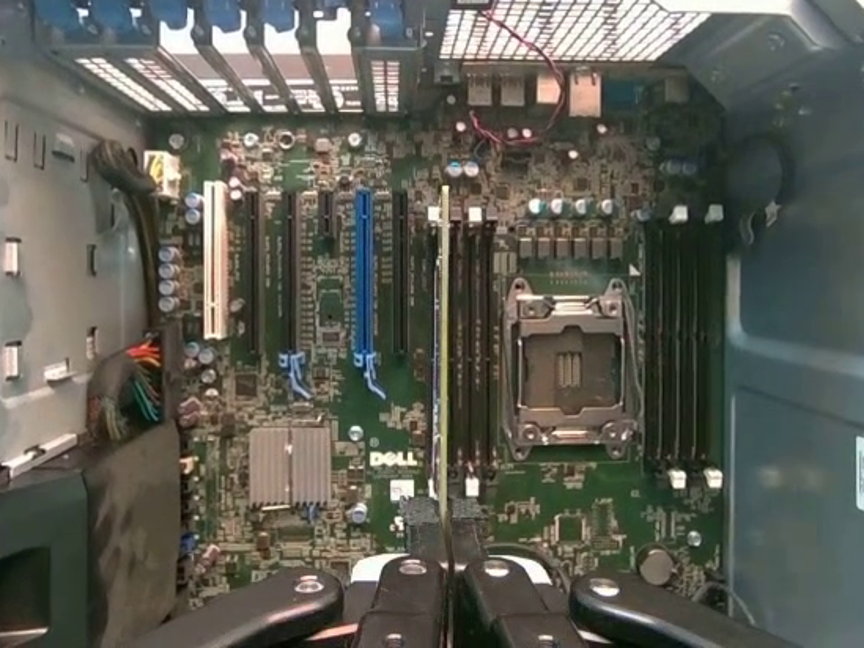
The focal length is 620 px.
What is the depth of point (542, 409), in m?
0.35
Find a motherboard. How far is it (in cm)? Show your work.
Location: (548, 337)
Endpoints: (185, 355), (720, 340)
Span in pixels = √((720 - 185)² + (355 - 340)²) = 535 px
Physical span ≈ 30.4 cm
Distance from the camera = focal length · physical span / span in pixels = 620 · 30.4 / 535 = 35.2 cm
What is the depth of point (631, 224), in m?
0.35
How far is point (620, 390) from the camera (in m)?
0.35
